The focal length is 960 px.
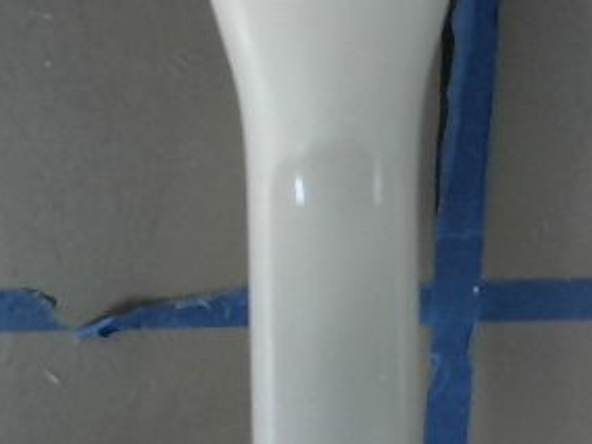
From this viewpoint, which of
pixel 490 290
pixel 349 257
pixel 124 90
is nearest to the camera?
pixel 349 257

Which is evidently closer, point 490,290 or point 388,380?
point 388,380

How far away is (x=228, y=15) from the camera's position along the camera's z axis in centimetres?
13.3

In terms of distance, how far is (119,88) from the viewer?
0.604 ft

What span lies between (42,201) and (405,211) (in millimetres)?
88

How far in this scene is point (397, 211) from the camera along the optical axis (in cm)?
13.3

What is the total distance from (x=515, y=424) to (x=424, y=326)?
3.4cm

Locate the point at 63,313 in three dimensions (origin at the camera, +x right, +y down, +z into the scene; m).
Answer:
(-0.049, 0.019, 0.203)

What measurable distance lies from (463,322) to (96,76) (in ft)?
0.302

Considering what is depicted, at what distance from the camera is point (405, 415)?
137mm

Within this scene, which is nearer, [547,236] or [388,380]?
[388,380]

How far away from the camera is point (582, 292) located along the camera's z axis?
0.206m

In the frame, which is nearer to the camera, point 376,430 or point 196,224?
point 376,430

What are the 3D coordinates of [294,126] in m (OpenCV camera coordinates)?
(0.000, -0.013, 0.129)

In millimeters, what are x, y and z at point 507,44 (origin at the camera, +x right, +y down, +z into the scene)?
(40, -34, 184)

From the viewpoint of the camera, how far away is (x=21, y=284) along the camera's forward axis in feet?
0.656

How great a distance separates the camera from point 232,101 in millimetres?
186

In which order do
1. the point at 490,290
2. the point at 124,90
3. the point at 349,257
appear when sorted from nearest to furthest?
the point at 349,257 → the point at 124,90 → the point at 490,290

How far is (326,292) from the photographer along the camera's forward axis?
131 millimetres

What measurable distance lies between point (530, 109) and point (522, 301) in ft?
0.139

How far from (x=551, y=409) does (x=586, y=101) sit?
7.1 centimetres

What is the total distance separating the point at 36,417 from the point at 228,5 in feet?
0.392

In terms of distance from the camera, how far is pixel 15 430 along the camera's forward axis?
215 mm
